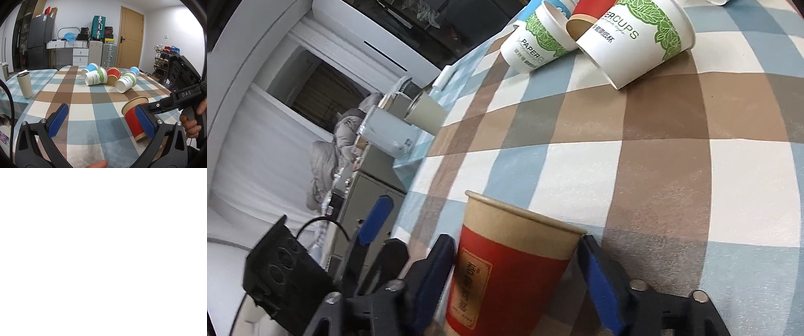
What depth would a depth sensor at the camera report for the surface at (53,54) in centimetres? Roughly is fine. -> Roughly 219 cm.
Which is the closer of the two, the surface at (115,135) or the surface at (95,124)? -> The surface at (115,135).
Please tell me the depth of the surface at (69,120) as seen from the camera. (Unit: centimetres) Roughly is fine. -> Roughly 19 cm.
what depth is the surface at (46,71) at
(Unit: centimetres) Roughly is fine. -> Roughly 75 cm.
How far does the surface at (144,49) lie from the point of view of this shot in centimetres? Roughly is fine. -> Roughly 298 cm.
